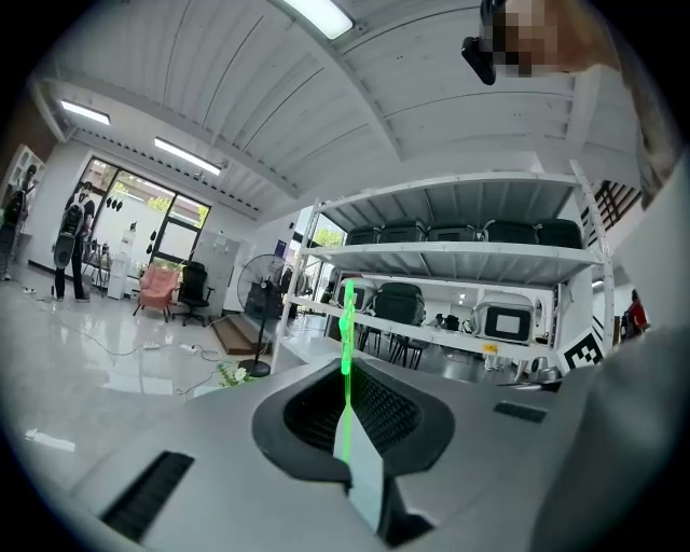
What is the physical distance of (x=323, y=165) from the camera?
83.87 inches

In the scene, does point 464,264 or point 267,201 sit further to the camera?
point 267,201

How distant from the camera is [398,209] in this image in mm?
1203

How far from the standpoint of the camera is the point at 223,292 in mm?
3156

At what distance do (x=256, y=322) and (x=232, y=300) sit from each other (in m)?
0.90

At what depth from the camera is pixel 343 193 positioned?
7.086ft

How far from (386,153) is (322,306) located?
6.453 feet

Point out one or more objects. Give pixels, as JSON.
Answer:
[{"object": "star stick", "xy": [347, 335]}]

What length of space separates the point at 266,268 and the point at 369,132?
7.085 feet

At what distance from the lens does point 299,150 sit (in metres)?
1.89

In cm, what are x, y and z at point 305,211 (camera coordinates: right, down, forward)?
(-135.7, -221.7, 523.8)

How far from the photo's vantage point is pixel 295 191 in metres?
2.77

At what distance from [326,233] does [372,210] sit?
416.0 centimetres

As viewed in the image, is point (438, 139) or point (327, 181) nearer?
point (438, 139)

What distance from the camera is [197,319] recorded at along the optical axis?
247.8cm

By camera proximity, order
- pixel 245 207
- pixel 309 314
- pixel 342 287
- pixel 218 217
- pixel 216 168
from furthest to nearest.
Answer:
1. pixel 309 314
2. pixel 245 207
3. pixel 218 217
4. pixel 216 168
5. pixel 342 287

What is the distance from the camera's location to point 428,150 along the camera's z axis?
1.43 metres

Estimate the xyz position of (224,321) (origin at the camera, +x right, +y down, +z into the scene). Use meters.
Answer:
(-2.469, 0.923, 2.826)
